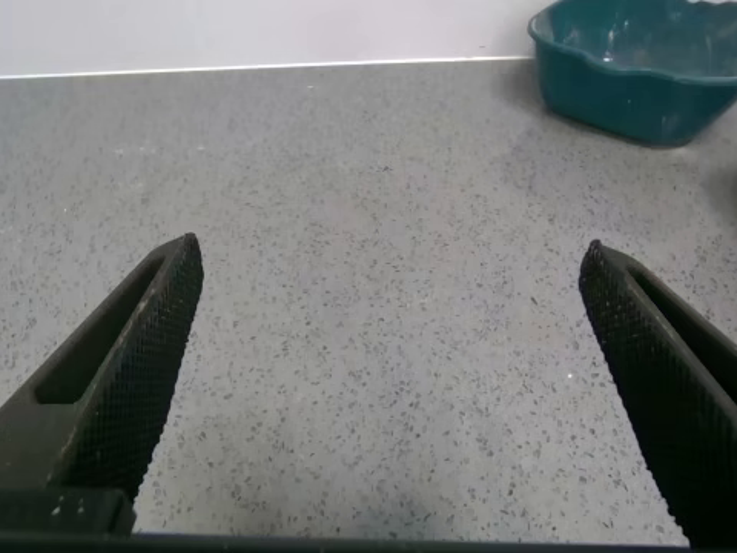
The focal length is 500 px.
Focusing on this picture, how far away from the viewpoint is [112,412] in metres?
0.077

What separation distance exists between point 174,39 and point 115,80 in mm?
88

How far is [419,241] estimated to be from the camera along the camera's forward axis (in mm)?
380

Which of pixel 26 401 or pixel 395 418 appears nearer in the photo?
pixel 26 401

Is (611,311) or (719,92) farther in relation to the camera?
(719,92)

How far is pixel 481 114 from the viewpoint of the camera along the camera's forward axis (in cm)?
51.0

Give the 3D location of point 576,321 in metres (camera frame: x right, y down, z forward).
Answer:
(0.134, 0.029, 0.326)

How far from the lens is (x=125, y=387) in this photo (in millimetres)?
82

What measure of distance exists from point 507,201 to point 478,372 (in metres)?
0.170

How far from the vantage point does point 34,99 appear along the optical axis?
1.812ft

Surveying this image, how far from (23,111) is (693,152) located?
0.686 metres

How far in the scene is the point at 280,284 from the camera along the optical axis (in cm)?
35.0

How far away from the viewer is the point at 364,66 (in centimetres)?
58.9

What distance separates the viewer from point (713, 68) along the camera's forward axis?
19.47 inches

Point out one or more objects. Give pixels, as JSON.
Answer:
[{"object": "teal tray", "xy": [664, 69]}]

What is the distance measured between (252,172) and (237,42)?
23.0 cm

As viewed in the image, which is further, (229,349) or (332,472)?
(229,349)

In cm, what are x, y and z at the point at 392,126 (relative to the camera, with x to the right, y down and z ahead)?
(2.3, -14.9, 49.6)
